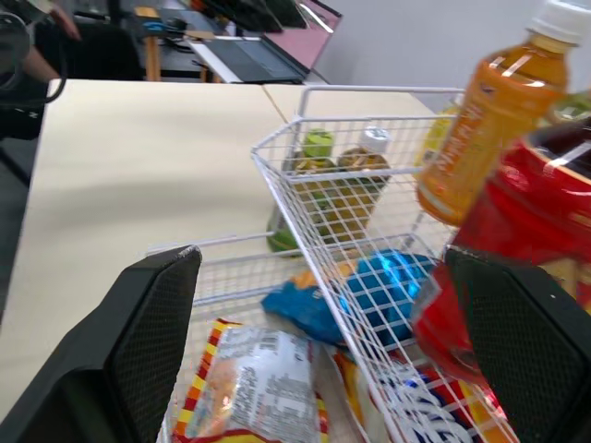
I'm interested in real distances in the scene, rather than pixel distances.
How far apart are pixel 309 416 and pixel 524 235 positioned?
0.201m

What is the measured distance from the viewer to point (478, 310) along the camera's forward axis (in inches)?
3.40

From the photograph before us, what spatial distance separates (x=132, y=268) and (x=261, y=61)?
4.103 feet

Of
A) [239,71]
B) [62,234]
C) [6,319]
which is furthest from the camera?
[239,71]

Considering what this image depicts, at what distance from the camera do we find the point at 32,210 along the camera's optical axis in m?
0.396

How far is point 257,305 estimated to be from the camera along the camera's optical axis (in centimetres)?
36.2

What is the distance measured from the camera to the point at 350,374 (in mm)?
284

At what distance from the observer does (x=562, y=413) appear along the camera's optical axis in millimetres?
61

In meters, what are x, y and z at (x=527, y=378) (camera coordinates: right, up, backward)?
(0.044, -0.030, -0.069)

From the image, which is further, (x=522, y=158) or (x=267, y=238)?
(x=267, y=238)

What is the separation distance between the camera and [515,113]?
0.703 ft

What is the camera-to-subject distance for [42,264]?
1.151 feet

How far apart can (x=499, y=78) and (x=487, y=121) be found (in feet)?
0.082

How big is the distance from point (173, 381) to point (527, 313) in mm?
76

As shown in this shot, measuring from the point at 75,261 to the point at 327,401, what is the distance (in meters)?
0.279

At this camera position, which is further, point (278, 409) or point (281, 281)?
point (281, 281)

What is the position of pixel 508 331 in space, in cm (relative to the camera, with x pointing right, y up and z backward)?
(4.4, -2.3, -7.5)

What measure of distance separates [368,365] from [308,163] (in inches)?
9.10

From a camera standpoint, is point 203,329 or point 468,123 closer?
point 468,123

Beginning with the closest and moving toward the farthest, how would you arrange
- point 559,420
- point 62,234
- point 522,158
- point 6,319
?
point 559,420 < point 522,158 < point 6,319 < point 62,234

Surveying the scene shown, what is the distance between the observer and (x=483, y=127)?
0.228 metres

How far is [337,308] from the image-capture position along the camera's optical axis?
170mm

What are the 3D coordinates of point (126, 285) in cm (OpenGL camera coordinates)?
(-3.4, -1.2, -7.1)
